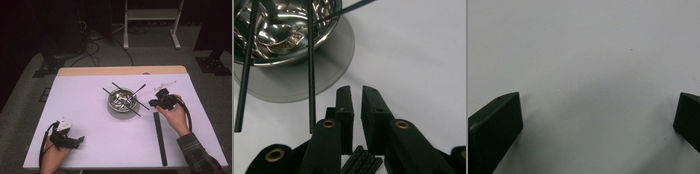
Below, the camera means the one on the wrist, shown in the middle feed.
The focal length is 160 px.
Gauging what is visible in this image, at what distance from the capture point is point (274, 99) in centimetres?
16.6

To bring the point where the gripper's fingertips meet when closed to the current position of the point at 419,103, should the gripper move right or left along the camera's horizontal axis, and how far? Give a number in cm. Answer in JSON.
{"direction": "right", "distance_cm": 7.1}

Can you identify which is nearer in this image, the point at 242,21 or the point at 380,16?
the point at 242,21

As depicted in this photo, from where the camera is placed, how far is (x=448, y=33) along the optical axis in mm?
210

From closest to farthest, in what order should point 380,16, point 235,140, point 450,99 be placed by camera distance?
point 235,140
point 450,99
point 380,16

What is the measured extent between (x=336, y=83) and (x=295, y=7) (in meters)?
0.12

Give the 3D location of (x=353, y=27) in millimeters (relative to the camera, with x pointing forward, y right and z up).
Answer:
(213, 4, 80)

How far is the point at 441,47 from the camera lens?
20.0cm

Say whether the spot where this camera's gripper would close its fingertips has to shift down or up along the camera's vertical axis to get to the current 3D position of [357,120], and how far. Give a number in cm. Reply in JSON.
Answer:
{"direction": "down", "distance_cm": 2.7}

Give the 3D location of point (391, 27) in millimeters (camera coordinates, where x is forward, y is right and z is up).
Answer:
(213, 55, 79)

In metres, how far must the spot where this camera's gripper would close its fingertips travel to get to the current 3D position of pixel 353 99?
0.06

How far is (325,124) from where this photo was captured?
0.07 metres

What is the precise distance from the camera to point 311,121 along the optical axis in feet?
0.29

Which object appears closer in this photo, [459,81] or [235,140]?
[235,140]

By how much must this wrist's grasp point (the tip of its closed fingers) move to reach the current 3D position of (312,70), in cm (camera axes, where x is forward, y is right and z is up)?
(0.8, -3.1, 1.9)

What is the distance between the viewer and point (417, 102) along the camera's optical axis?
17.0 cm

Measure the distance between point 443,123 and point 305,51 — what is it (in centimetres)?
14.9

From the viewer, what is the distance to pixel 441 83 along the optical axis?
180 mm

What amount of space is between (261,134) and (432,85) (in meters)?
0.19

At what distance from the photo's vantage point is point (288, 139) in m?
0.15

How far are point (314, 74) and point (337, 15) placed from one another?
0.07 meters

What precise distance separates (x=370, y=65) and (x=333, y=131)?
0.14m

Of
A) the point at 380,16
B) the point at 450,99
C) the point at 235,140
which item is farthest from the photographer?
the point at 380,16

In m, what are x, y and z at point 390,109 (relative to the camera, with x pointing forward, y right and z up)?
(0.167, 0.042, -0.023)

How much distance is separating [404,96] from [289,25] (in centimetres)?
16.6

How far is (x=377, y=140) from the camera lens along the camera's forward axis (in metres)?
0.07

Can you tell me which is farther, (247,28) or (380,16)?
(380,16)
